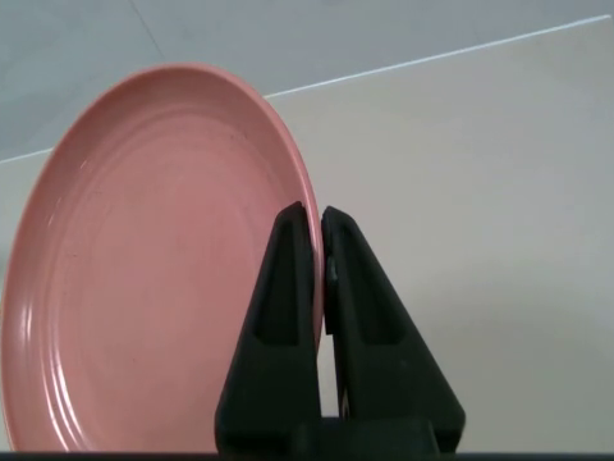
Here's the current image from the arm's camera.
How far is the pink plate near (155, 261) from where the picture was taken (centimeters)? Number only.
15.9

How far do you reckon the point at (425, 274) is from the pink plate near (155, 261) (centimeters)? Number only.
22.9

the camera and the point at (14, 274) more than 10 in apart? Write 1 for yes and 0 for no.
0

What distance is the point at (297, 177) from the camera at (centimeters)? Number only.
11.6

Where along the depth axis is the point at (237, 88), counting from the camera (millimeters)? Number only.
130

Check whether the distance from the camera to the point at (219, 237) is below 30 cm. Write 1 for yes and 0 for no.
1

